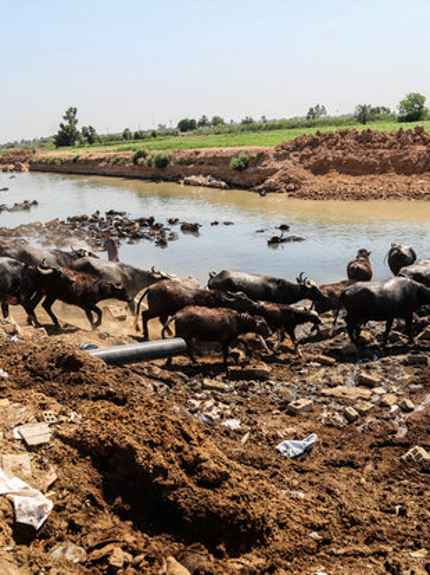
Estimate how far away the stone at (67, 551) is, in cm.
371.8
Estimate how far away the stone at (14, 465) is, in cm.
427.7
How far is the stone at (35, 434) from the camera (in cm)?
466.0
